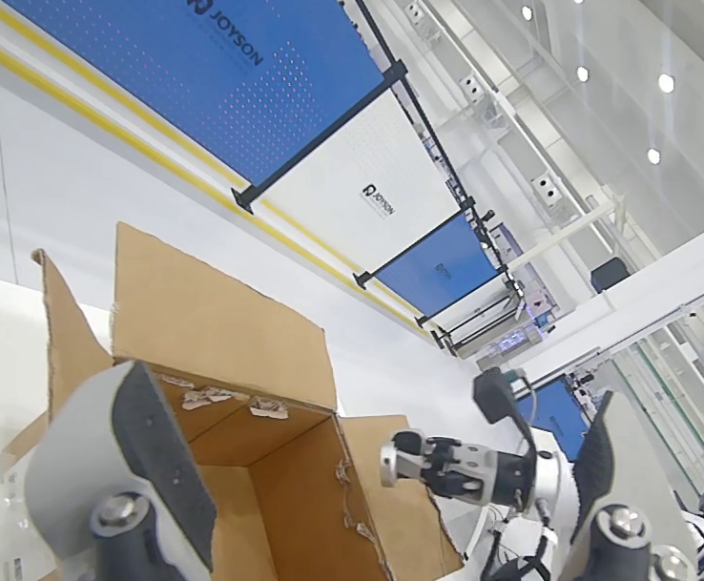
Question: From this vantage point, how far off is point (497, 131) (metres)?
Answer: Depth: 6.75 m.

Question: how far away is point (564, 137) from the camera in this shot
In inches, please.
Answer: The camera is 277 in from point (564, 137).

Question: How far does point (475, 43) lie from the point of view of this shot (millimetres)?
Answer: 7365 mm.

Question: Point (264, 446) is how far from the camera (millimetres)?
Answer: The depth is 563 mm.

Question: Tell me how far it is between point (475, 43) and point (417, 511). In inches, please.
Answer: approx 318 in

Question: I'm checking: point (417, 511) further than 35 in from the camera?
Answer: No

